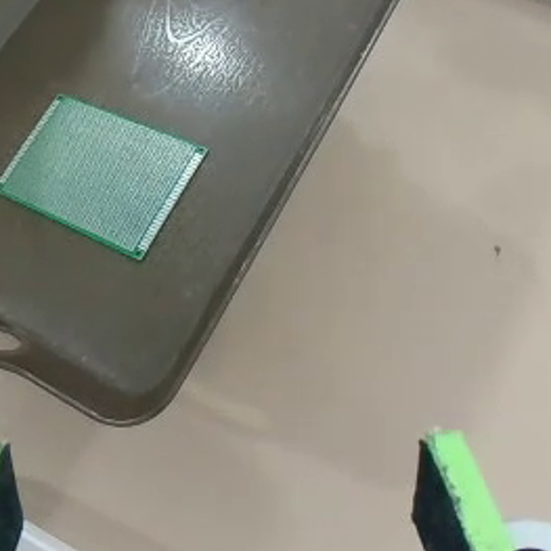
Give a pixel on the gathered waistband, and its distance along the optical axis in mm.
no gathered waistband visible
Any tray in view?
yes
